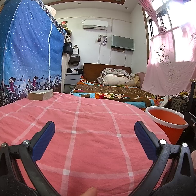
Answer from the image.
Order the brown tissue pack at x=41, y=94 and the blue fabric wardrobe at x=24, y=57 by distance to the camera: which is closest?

The brown tissue pack, I think.

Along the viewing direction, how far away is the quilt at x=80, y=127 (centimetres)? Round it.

Close to 21 cm.

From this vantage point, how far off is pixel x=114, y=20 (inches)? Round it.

90 in, roughly.

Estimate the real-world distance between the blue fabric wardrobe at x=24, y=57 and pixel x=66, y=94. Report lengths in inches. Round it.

It's about 26 in.

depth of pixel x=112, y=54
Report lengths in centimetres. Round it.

258 cm or so.

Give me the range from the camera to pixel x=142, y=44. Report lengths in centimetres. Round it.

Pixel x=142, y=44 sits about 190 cm away.

